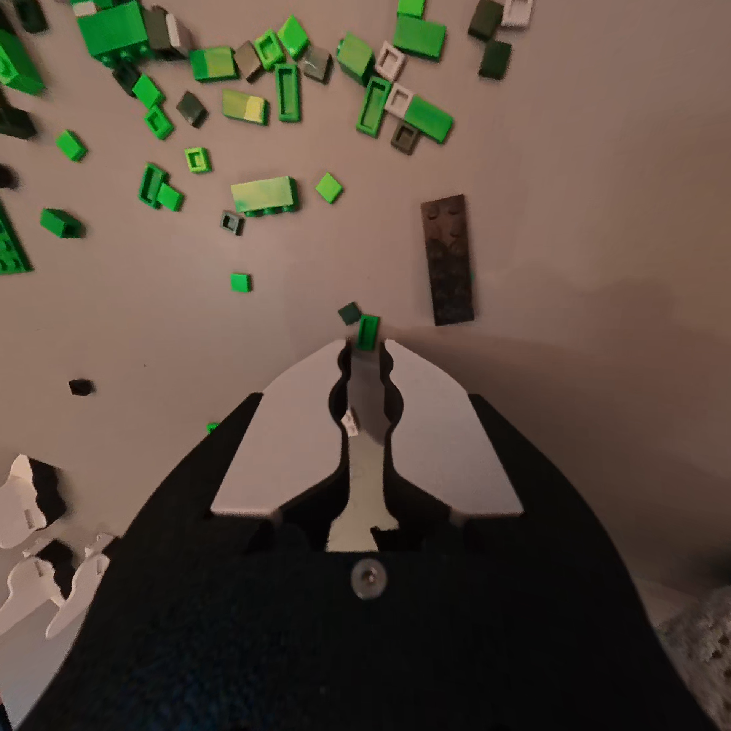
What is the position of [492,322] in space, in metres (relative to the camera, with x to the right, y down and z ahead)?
(0.056, -0.019, 0.135)

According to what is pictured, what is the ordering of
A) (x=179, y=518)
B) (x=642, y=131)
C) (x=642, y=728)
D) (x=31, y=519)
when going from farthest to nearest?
(x=31, y=519) > (x=642, y=131) > (x=179, y=518) > (x=642, y=728)

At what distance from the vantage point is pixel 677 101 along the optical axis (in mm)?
100

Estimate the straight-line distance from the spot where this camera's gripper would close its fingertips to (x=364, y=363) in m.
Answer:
0.011

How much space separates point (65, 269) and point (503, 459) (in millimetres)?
208

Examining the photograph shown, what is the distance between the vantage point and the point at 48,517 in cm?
25.5

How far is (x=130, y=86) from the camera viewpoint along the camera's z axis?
0.375ft

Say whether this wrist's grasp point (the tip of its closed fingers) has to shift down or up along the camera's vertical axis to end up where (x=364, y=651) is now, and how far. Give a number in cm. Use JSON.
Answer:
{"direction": "down", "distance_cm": 4.8}

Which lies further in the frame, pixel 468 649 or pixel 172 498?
pixel 172 498

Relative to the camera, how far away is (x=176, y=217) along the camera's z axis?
0.134 metres

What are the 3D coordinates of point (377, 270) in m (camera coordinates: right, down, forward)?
(0.005, -0.041, 0.133)

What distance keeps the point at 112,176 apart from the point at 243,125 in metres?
0.064

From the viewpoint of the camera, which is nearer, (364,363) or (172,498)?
(172,498)

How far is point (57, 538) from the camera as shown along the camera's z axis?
0.287m

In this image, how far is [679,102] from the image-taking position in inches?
3.94

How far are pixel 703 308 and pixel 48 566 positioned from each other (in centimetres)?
50.0

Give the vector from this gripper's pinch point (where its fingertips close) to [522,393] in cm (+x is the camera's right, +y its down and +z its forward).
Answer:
(7.5, 2.3, 0.3)

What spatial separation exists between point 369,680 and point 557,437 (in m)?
0.148

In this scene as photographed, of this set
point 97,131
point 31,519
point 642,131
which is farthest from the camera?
point 31,519

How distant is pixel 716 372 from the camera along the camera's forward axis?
131 millimetres

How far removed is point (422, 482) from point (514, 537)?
20 mm

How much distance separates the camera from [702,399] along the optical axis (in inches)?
5.38

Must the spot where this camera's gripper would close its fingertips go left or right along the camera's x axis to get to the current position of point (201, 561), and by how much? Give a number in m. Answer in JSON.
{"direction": "left", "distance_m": 0.029}

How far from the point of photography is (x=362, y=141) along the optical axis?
0.115m

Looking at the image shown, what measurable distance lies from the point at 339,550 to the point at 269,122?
23.5 cm

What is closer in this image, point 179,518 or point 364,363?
point 179,518

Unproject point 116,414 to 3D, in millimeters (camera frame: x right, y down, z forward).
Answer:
(-148, 29, 183)
